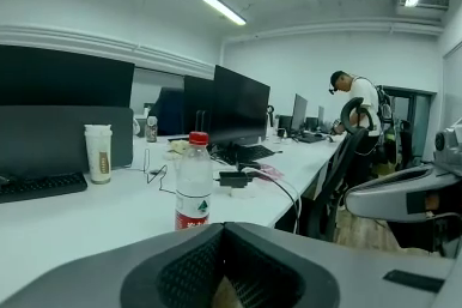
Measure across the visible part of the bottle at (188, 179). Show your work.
Physical span ~ 6.0 cm
Opposite edges: (176, 179), (212, 181)
Span in the image = sqrt((212 - 176)**2 + (181 - 179)**2) = 36 px
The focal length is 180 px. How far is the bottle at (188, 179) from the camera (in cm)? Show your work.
Distance = focal length * physical span / span in the image = 180 * 6.0 / 36 = 30.0 cm
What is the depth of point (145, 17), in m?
2.881
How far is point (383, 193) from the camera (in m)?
0.120
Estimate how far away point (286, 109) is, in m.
3.745
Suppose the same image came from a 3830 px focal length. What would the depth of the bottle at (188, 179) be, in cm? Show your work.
Distance = focal length * physical span / span in the image = 3830 * 6.0 / 36 = 638.3 cm
